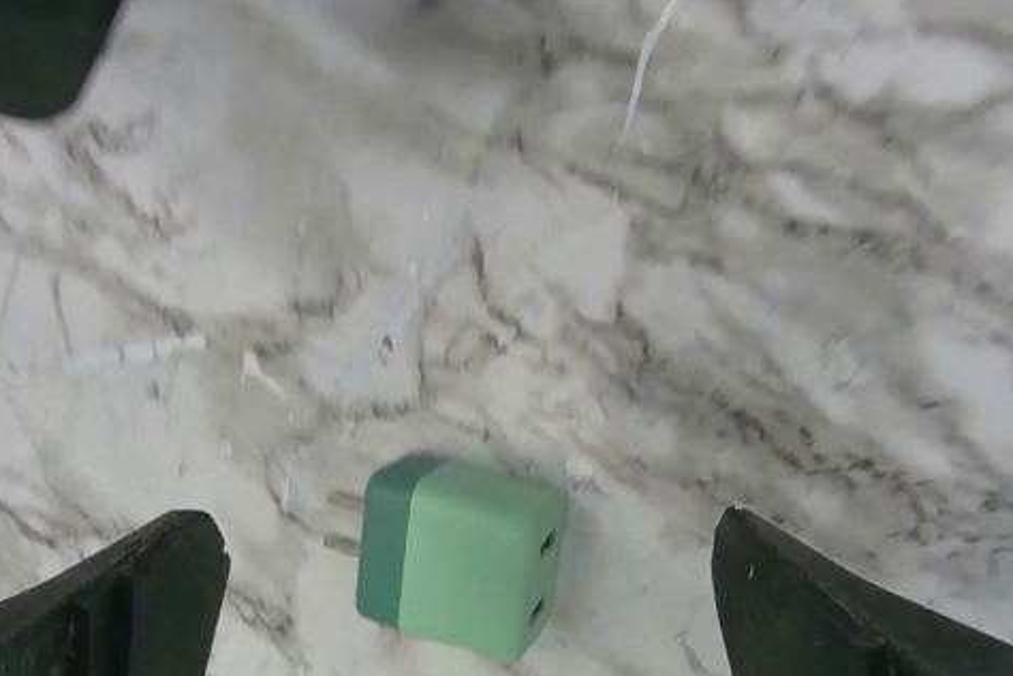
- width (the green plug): 4.9 centimeters
